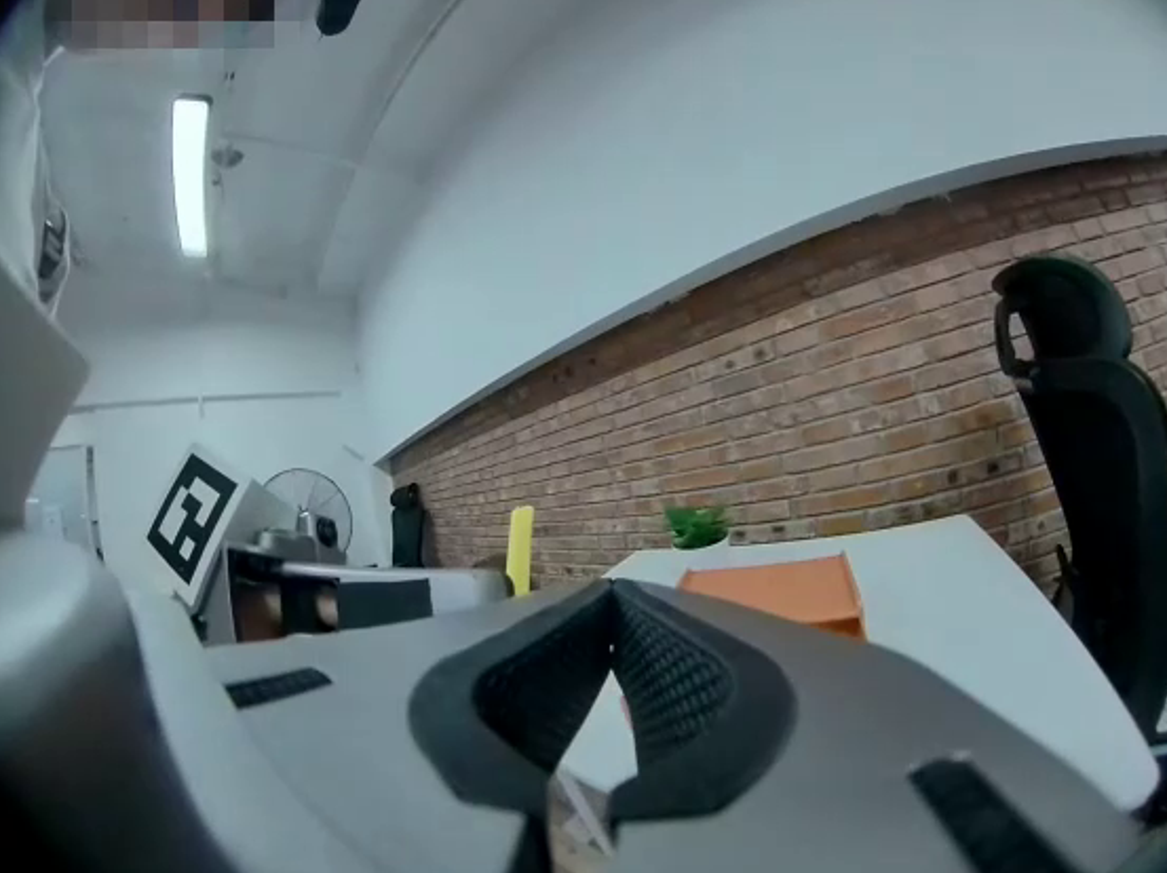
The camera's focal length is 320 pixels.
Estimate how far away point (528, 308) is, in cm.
112.2
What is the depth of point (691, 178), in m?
0.73
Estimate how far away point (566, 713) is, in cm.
7.1
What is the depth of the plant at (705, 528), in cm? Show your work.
True size ≈ 10.9 cm
Edge pixels: (670, 528), (729, 528)
Size in the image = 729 - 670 = 59 px
Depth = focal length * true size / size in the image = 320 * 10.9 / 59 = 59.1 cm
